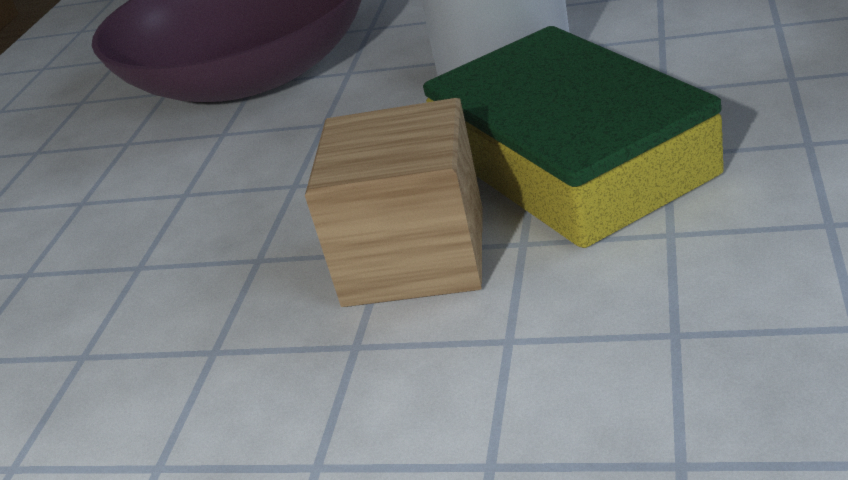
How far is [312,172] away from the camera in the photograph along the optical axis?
13.65 inches

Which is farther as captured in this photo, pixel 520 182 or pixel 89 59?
pixel 89 59

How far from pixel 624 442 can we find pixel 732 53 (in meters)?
0.24

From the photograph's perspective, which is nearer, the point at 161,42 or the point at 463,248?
the point at 463,248

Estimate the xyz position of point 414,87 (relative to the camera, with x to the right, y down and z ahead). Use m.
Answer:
(-0.005, -0.077, 0.501)

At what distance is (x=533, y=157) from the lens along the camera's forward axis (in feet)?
1.20

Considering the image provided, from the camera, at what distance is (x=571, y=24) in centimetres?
52.4

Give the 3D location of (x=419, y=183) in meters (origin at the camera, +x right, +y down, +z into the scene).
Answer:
(-0.002, -0.019, 0.332)

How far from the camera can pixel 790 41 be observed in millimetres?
461

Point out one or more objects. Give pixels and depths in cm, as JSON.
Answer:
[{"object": "sponge", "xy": [583, 132], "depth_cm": 36.7}, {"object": "cube", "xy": [397, 204], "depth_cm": 33.8}]

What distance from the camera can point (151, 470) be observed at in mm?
319

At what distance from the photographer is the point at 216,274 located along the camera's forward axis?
402 mm

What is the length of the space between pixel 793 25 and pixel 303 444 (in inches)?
12.34

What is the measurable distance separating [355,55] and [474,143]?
16.6 centimetres

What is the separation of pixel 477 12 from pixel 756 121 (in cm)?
12.9

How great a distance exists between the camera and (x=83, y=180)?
49.3 centimetres

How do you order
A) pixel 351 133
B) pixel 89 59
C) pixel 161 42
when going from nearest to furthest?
pixel 351 133 → pixel 161 42 → pixel 89 59

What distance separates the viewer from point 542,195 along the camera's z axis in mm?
372
